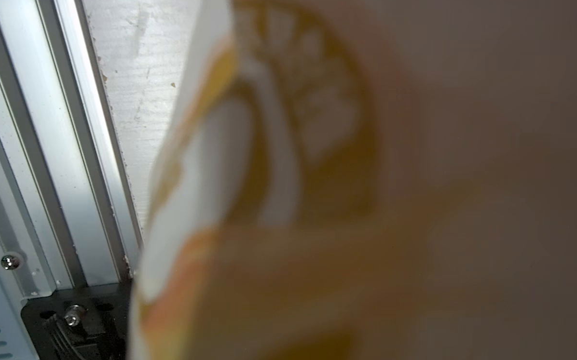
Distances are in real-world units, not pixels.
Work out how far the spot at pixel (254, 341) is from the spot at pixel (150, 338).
82 mm
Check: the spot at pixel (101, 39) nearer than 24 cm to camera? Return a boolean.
true
